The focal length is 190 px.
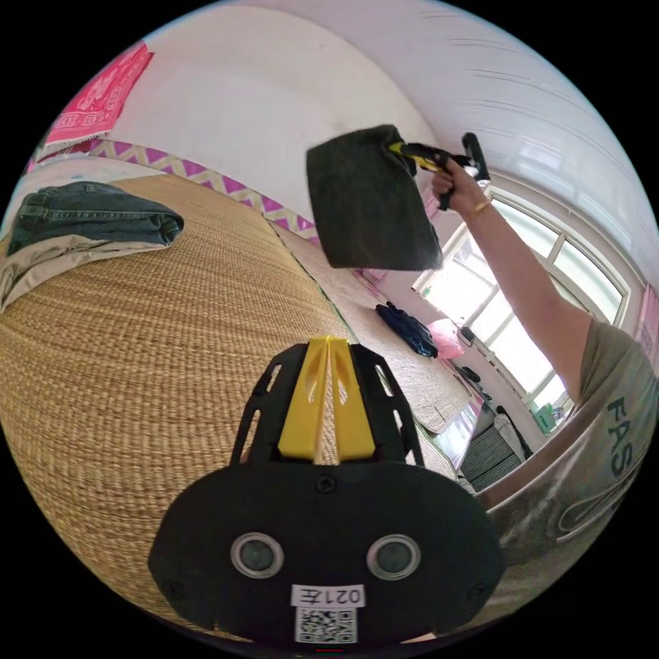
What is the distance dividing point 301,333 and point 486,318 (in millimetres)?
1971

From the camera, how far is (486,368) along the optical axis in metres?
1.369

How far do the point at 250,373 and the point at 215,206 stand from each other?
3.226ft

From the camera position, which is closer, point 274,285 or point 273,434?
point 273,434

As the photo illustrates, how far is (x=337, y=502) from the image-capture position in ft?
0.135

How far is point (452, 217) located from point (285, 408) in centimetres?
260.0

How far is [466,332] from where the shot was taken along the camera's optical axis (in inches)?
60.66

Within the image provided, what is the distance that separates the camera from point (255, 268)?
0.441 meters

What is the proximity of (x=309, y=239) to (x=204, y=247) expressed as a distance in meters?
1.695

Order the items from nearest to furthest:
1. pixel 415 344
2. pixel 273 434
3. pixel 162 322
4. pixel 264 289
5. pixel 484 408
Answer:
pixel 273 434 → pixel 162 322 → pixel 264 289 → pixel 415 344 → pixel 484 408

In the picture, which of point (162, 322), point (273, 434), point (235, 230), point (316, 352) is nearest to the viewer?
point (273, 434)

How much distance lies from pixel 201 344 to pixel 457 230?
2.480 m

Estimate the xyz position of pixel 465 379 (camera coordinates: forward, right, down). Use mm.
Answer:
(1380, 1123, 379)

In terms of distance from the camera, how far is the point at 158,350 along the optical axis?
0.149m

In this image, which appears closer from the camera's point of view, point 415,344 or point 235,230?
point 235,230

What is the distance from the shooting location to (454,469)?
11.46 inches

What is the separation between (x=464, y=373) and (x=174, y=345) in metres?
1.820

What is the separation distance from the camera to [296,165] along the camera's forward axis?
4.305 feet

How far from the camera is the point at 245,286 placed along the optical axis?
346 mm

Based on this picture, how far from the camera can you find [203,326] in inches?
8.41

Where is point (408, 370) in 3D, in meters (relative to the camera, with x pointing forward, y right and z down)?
(0.600, 0.254, 0.119)

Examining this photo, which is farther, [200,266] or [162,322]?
[200,266]

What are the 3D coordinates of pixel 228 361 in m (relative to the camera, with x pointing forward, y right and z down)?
(0.203, -0.118, 0.031)
